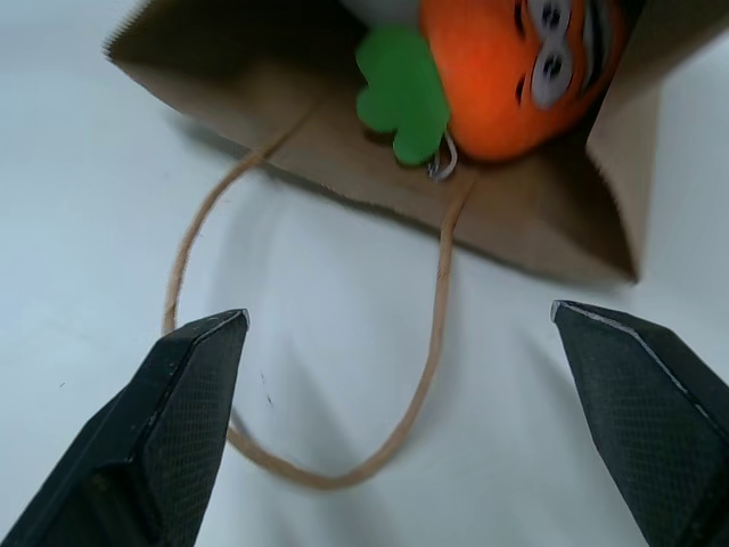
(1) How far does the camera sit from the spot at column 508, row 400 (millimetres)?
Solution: ~131 millimetres
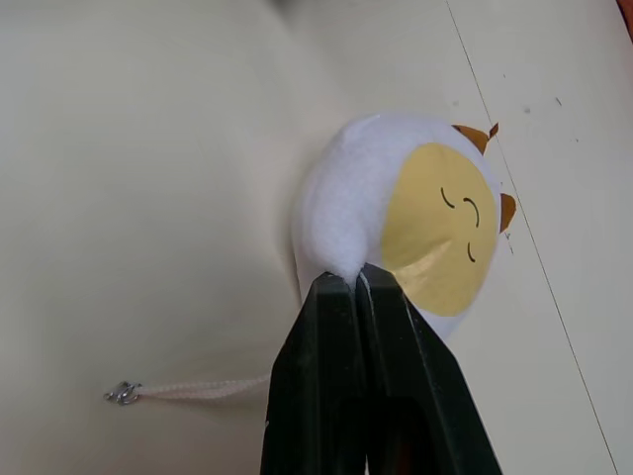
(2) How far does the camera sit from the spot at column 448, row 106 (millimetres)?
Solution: ~215 millimetres
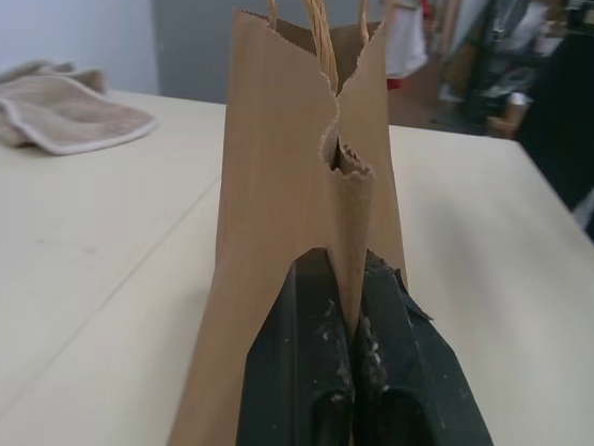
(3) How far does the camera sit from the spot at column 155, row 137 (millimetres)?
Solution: ~553 millimetres
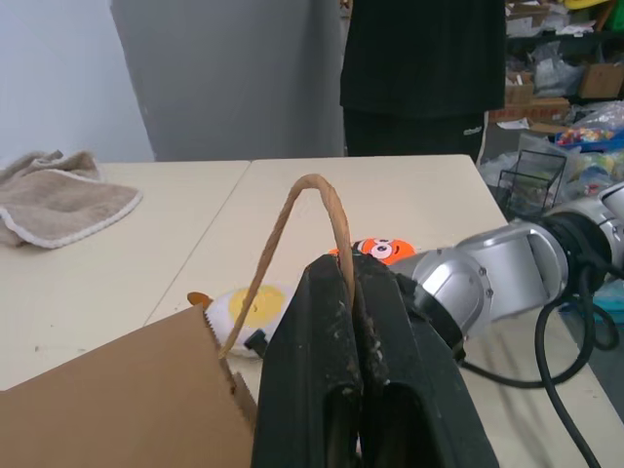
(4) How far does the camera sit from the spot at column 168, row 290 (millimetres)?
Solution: ~403 millimetres
